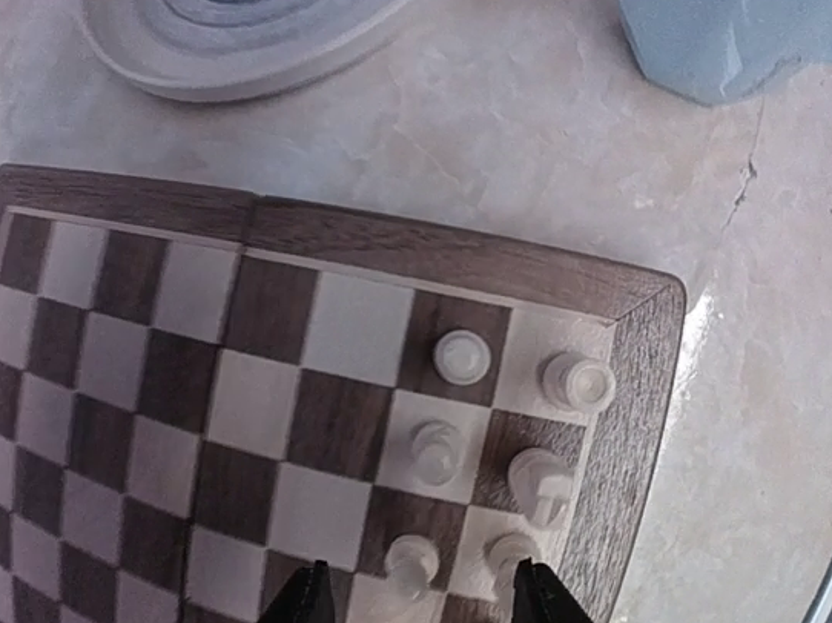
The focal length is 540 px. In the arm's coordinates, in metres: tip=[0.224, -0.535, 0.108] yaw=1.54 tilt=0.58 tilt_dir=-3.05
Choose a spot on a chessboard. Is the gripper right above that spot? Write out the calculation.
Chessboard: pixel (195, 381)
Going straight down, the gripper lands at: (438, 511)
Gap right in the image: about -0.078 m
Gap up in the image: about 0.042 m
Image right, in the arm's axes = (cos(yaw), sin(yaw)) = (cos(1.54), sin(1.54)) = (0.031, 1.000)
Image up, in the arm's axes = (-sin(yaw), cos(yaw)) = (-1.000, 0.031)
Move = gap right * image right + gap up * image up = -0.078 * (0.031, 1.000) + 0.042 * (-1.000, 0.031) = (-0.044, -0.077) m
Target = tip + move = (0.224, -0.535) + (-0.044, -0.077) = (0.180, -0.612) m
Length of the move = sqrt((-0.044)^2 + (-0.077)^2) = 0.089 m
Lined up (within 0.02 m)? 0.089 >= 0.02, so no
